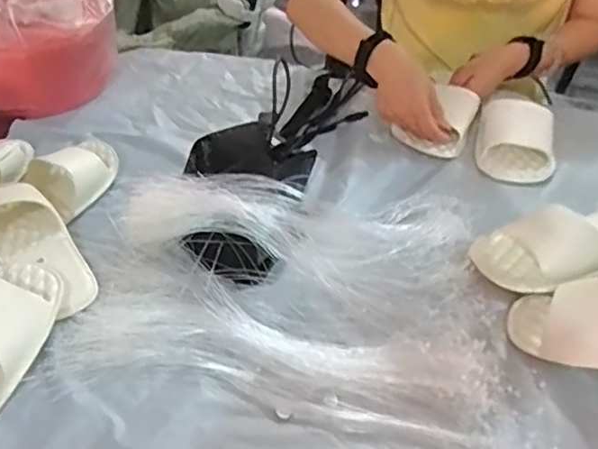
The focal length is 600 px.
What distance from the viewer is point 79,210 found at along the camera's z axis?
75.8 centimetres

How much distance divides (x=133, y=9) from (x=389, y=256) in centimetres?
109.6

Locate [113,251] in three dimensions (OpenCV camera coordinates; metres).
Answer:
(-0.220, 0.032, 0.684)

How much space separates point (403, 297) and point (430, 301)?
0.026 meters

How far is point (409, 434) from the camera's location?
1.856ft

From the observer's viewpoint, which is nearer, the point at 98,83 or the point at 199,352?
the point at 199,352

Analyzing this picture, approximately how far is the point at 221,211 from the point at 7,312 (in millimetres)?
254

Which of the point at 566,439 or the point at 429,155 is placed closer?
the point at 566,439

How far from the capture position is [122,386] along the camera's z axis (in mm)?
568

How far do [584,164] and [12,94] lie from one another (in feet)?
2.740

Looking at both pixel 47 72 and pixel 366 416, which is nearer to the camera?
pixel 366 416

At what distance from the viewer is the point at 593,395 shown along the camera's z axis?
25.12 inches

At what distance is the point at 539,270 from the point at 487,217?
95 millimetres

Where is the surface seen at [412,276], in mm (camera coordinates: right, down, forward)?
(117, 57, 693)

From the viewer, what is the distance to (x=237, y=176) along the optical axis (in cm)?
72.3

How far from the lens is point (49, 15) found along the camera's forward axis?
2.945ft

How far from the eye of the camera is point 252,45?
1.431 m

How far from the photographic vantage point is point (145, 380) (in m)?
0.574

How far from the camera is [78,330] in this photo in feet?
1.985

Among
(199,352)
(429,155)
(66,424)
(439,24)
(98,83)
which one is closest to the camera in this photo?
(66,424)

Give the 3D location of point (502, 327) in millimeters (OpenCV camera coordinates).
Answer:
(194, 104, 648)

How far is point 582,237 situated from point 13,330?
59.3 centimetres

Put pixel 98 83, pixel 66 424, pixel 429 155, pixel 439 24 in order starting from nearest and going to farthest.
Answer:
1. pixel 66 424
2. pixel 429 155
3. pixel 98 83
4. pixel 439 24
